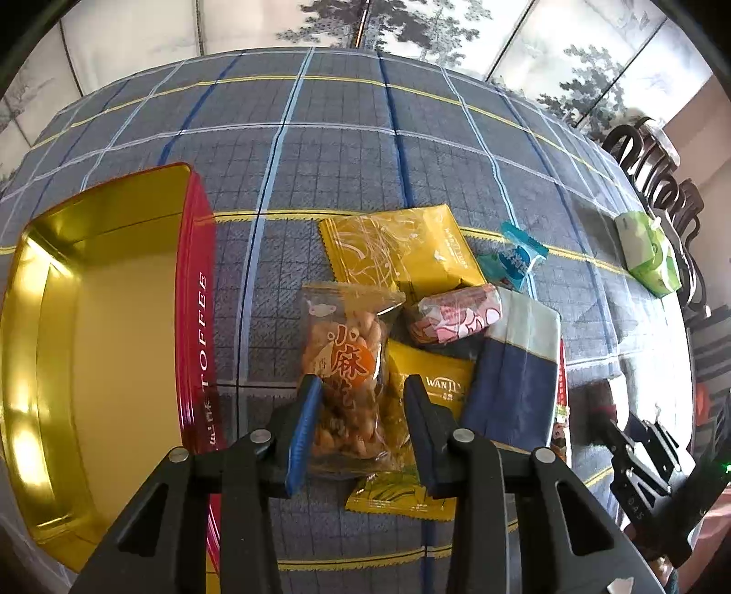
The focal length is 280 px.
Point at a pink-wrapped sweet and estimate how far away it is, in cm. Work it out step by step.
Location: (452, 318)
Edges: (449, 291), (460, 338)
Size in the image = sqrt((460 - 449)^2 + (338 - 291)^2) = 48 px
True size ≈ 2.5 cm
Distance from the camera = focal length * true size / size in the image = 280 * 2.5 / 48 = 14.6 cm
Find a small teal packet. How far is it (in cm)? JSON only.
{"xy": [519, 256], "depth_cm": 16.9}
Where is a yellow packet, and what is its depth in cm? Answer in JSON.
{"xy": [402, 494], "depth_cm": 12.7}
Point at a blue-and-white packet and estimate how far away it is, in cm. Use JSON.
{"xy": [516, 370], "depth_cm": 13.2}
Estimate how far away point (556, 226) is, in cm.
23.1
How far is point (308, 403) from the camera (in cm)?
9.3
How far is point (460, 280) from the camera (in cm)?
16.0
